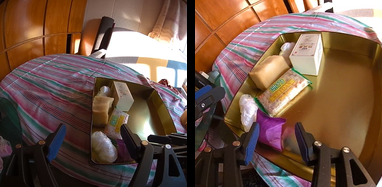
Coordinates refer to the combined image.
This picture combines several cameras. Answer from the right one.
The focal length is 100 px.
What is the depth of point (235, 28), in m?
0.618
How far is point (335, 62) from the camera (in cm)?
19.0
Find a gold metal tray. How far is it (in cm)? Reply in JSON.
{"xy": [352, 101], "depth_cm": 14.2}
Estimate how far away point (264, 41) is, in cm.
36.8
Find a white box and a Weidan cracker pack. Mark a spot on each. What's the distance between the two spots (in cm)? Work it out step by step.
White box: at (307, 56), depth ≈ 16.4 cm
Weidan cracker pack: at (284, 93), depth ≈ 17.9 cm
Offset across the image ≈ 8.0 cm
Depth offset = 17.9 − 16.4 = 1.5 cm
Distance = √(offset across the image² + depth offset²) = √(8.0² + 1.5²) = 8.1 cm
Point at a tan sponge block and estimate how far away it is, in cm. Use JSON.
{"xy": [268, 72], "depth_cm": 19.3}
